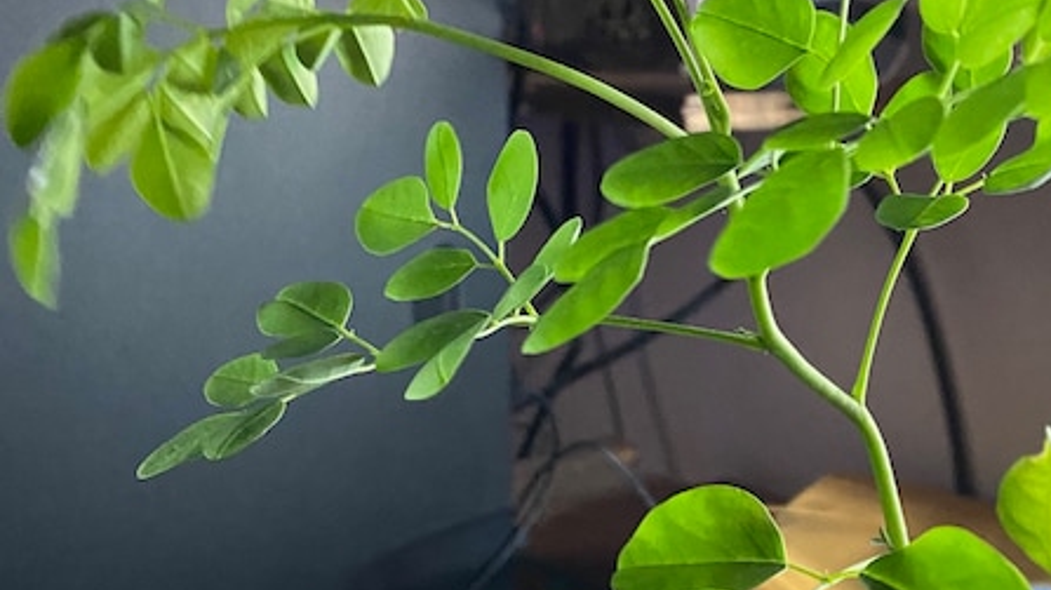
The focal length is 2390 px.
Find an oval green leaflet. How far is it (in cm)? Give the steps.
Pixel: (699, 548)
Edges: (612, 577), (777, 523)
Size in pixels = √((777 - 612)² + (577 - 523)²) = 174 px
True size ≈ 4.5 cm
Distance from the camera = focal length · true size / size in pixels = 2390 · 4.5 / 174 = 61.8 cm
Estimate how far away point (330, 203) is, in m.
0.956
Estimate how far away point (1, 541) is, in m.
0.854
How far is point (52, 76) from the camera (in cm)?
57.1
